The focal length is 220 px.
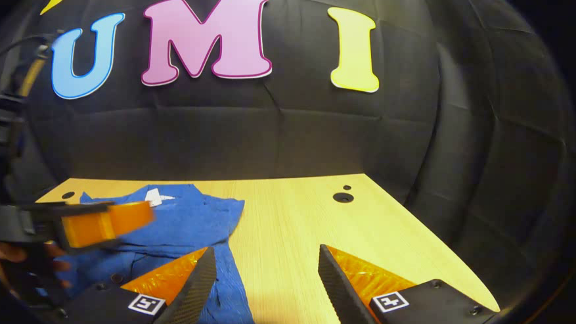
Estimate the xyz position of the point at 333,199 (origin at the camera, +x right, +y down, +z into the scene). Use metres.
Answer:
(0.113, 0.102, 0.497)

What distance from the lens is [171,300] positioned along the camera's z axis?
0.219 ft

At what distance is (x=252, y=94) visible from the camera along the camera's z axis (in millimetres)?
514

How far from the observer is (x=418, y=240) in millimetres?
325

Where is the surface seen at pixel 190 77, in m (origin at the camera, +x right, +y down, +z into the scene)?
(-0.248, -0.251, 0.466)

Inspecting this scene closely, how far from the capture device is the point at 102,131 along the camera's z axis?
0.472 meters

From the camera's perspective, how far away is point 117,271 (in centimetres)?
20.5

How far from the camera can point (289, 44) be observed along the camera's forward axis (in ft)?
1.527

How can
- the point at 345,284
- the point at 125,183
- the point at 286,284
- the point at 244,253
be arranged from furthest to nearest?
1. the point at 125,183
2. the point at 244,253
3. the point at 286,284
4. the point at 345,284

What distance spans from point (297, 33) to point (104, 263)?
707 mm

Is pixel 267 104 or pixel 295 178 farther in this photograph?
pixel 295 178

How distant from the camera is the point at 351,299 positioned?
7.6 cm

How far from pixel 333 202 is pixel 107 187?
0.692 m

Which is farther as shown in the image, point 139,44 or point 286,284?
point 139,44

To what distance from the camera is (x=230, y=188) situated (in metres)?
0.558

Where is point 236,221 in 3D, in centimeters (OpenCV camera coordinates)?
(-9.9, 13.3, 38.8)

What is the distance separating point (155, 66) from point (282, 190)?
20.36 inches

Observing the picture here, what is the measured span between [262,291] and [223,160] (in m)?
0.439

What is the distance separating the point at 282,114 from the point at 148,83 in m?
0.388

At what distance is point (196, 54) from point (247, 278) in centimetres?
56.0

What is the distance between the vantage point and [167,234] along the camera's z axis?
315 mm

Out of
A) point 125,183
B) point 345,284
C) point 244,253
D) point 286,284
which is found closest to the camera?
point 345,284

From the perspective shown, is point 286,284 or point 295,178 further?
point 295,178
